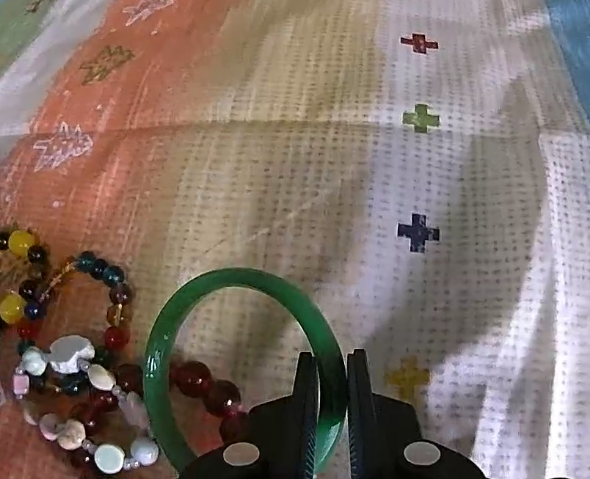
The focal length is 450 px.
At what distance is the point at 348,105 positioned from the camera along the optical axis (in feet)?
0.669

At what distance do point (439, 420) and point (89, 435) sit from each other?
0.129 metres

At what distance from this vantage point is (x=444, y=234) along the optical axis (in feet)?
0.543

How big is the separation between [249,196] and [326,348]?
0.090 m

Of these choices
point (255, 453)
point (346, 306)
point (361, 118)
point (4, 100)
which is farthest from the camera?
point (4, 100)

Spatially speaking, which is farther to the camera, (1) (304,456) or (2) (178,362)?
(2) (178,362)

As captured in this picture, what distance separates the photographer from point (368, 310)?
157 millimetres

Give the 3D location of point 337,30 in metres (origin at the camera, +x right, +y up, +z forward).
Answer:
(0.022, 0.117, 0.233)

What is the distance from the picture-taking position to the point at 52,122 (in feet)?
0.782

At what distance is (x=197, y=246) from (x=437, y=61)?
0.150 meters

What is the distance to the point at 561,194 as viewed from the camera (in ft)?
0.536

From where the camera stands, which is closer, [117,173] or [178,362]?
[178,362]

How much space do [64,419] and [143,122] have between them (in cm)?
14.9

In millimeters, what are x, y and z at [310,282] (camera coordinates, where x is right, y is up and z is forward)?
(6, -16, 165)

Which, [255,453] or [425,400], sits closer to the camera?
[255,453]

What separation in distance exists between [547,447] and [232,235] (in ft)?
0.469

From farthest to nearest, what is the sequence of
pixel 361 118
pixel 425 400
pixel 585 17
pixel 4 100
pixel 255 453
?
pixel 4 100, pixel 585 17, pixel 361 118, pixel 425 400, pixel 255 453

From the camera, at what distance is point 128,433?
150 mm

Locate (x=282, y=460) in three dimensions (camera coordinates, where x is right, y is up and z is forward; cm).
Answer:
(-0.3, -4.1, 7.8)

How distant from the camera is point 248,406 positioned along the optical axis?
148 mm

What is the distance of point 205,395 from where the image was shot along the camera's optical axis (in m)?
0.149

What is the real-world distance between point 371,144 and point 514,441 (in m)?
0.132

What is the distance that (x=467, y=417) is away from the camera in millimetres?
133
